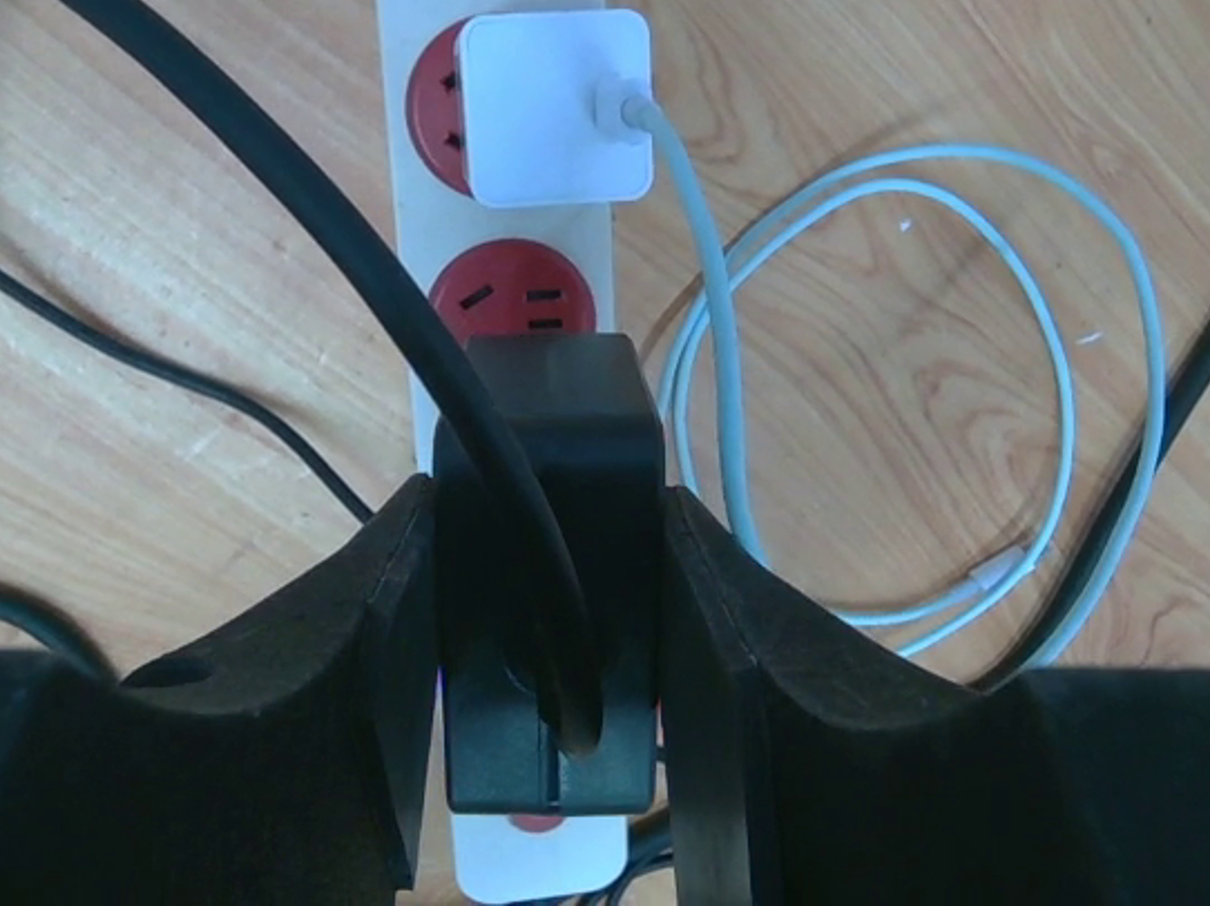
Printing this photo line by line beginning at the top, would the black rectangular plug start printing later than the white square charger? Yes.
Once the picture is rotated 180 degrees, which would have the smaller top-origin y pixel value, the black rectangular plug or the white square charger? The black rectangular plug.
